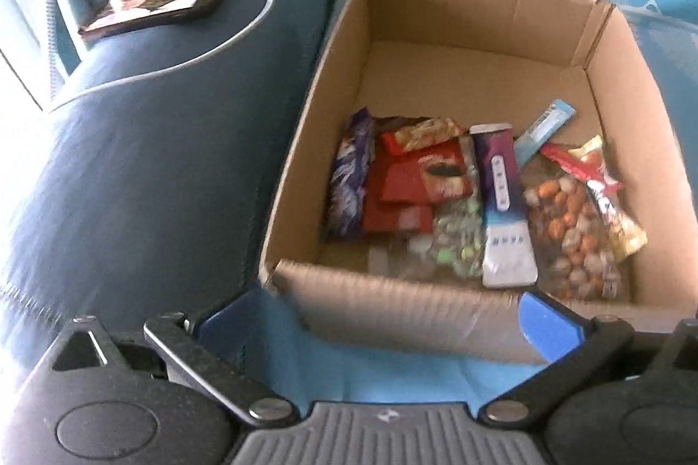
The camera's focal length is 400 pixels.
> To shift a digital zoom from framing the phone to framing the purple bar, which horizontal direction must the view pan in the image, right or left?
Right.
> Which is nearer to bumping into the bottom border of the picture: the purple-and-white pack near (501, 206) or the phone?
The purple-and-white pack.
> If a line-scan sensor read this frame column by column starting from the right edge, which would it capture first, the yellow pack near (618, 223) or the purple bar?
The yellow pack.
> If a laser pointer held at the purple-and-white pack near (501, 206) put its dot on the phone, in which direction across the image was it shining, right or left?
Left.
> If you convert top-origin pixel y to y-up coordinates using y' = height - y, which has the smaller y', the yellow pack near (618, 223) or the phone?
The yellow pack.
